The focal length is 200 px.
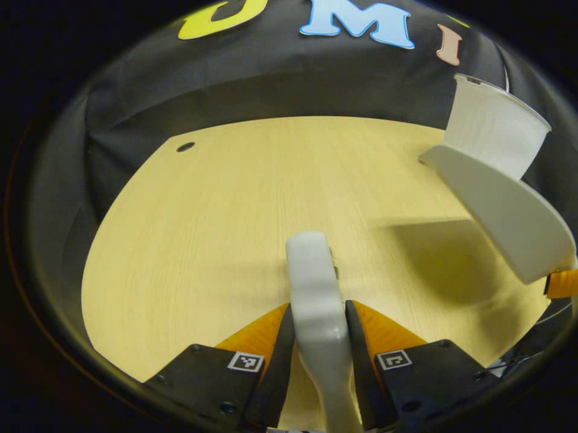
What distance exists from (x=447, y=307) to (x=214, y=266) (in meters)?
0.277

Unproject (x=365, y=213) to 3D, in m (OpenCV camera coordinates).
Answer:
(0.102, -0.004, 0.242)

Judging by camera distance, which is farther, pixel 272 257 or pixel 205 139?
pixel 205 139

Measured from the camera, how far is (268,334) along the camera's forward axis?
0.315ft

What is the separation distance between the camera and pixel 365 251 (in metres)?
0.206

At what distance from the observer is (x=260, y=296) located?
182 mm

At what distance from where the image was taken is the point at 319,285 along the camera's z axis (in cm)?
12.8

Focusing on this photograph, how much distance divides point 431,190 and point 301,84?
433mm

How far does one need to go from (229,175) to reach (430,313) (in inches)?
14.68

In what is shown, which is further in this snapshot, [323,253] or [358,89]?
[358,89]

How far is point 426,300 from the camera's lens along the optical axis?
0.492 feet

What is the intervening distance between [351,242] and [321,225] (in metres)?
0.044

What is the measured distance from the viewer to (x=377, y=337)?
0.263 feet

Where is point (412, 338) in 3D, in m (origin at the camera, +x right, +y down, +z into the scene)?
(0.064, 0.078, 0.068)

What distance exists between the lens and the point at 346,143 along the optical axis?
1.210ft

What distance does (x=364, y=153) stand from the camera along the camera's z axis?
0.339 m

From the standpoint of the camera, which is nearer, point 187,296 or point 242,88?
point 187,296

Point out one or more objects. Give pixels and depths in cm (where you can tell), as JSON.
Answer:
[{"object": "wooden desktop", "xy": [221, 210], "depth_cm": 26.8}, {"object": "bin", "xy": [493, 128]}, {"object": "dustpan", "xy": [505, 219]}, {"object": "small white broom", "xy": [314, 283], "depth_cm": 13.0}]
